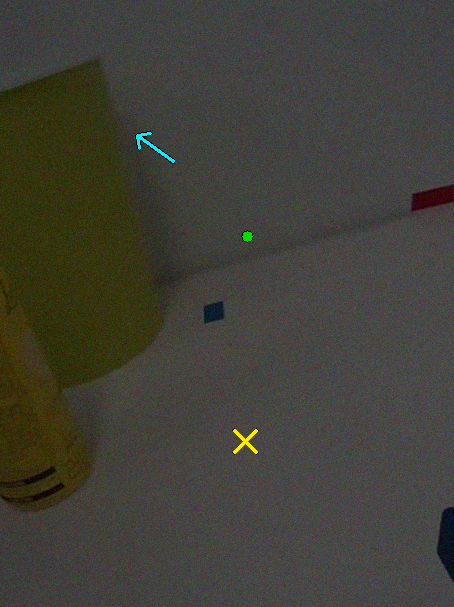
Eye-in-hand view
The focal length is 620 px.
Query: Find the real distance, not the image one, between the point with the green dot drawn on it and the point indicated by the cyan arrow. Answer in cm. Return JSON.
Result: {"answer_cm": 14.9}
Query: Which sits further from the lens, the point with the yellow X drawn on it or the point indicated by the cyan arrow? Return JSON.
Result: {"answer": "point indicated by the cyan arrow"}
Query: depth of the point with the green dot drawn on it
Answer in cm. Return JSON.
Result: {"answer_cm": 65.1}
